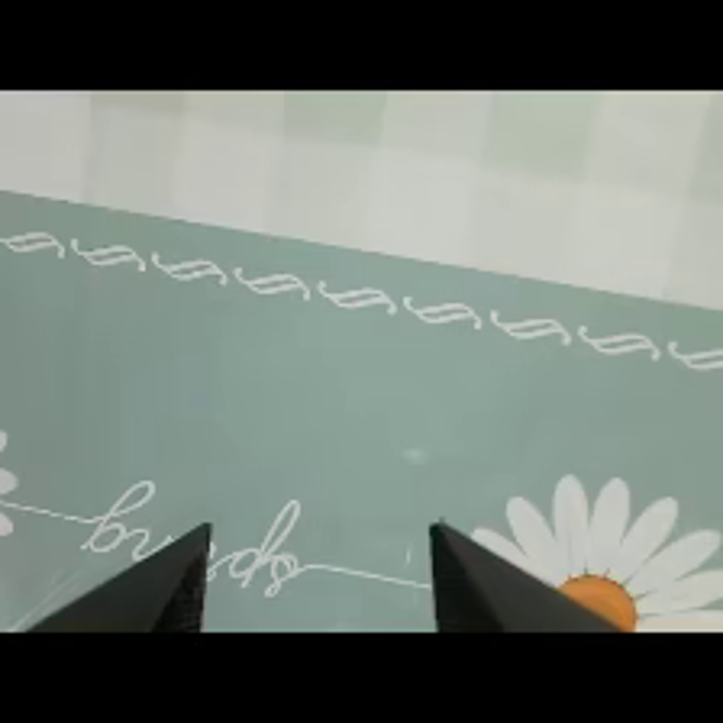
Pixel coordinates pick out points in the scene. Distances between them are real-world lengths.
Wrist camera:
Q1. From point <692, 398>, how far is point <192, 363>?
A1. Roughly 0.20 m.

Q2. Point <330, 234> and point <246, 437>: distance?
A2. Roughly 0.09 m.

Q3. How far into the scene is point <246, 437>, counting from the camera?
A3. Roughly 0.32 m.

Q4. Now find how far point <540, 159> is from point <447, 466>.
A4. Roughly 0.13 m.

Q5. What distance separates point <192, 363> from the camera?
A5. Roughly 0.31 m.

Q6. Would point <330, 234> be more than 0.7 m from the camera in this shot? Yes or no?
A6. No.

